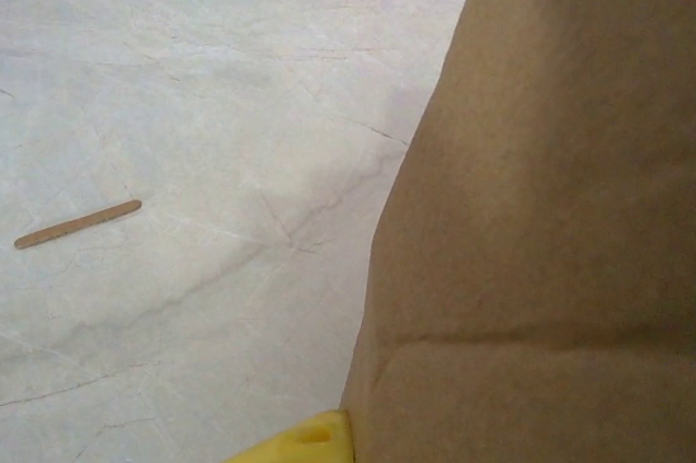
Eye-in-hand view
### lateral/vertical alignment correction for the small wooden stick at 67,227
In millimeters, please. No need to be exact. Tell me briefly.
Jog 101 millimetres left and 7 millimetres up.

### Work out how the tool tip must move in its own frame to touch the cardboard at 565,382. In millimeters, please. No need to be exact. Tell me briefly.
Head 19 millimetres right, 38 millimetres up and 28 millimetres back.

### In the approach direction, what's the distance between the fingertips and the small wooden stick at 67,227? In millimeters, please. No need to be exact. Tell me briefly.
Close to 84 millimetres.

